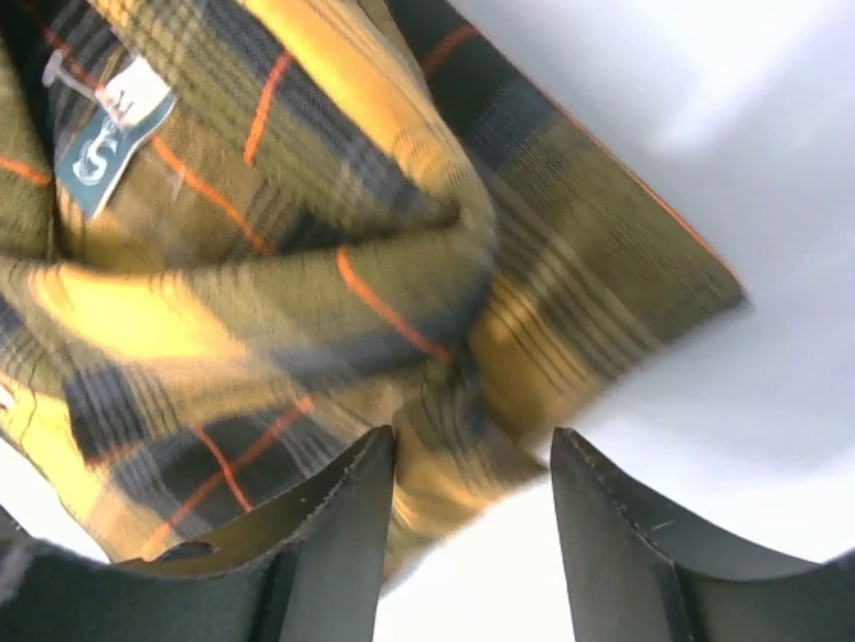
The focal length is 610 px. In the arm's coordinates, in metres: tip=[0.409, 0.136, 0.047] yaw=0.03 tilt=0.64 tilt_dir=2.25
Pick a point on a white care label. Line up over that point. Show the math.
White care label: at (131, 95)
Where the gripper would land: (489, 408)
Gap right in the image ≈ -0.095 m
Gap up in the image ≈ 0.078 m
Image right, in the arm's axes = (cos(yaw), sin(yaw)) = (cos(0.03), sin(0.03)) = (1.000, 0.030)
Image up, in the arm's axes = (-sin(yaw), cos(yaw)) = (-0.030, 1.000)
Move = gap right · image right + gap up · image up = -0.095 · (1.000, 0.030) + 0.078 · (-0.030, 1.000) = (-0.097, 0.075) m
Goal = tip + move = (0.409, 0.136) + (-0.097, 0.075) = (0.312, 0.211) m
Distance to move = √((-0.097)² + 0.075²) = 0.123 m
Already lined up (within 0.02 m)? 0.123 ≥ 0.02, so no
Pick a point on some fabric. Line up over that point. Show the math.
Fabric: at (363, 232)
Where the gripper would land: (489, 408)
Gap right in the image ≈ -0.028 m
Gap up in the image ≈ 0.047 m
Image right, in the arm's axes = (cos(yaw), sin(yaw)) = (cos(0.03), sin(0.03)) = (1.000, 0.030)
Image up, in the arm's axes = (-sin(yaw), cos(yaw)) = (-0.030, 1.000)
Move = gap right · image right + gap up · image up = -0.028 · (1.000, 0.030) + 0.047 · (-0.030, 1.000) = (-0.029, 0.046) m
Goal = tip + move = (0.409, 0.136) + (-0.029, 0.046) = (0.380, 0.182) m
Distance to move = √((-0.029)² + 0.046²) = 0.054 m
Already lined up (within 0.02 m)? 0.054 ≥ 0.02, so no
